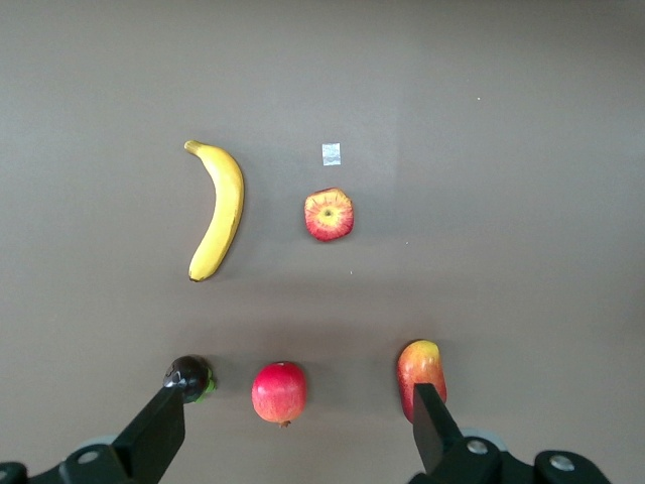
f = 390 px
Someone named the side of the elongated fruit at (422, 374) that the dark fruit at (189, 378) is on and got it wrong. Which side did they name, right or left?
Right.
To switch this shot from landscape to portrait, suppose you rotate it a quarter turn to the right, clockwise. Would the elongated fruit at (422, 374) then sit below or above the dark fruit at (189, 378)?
Below.
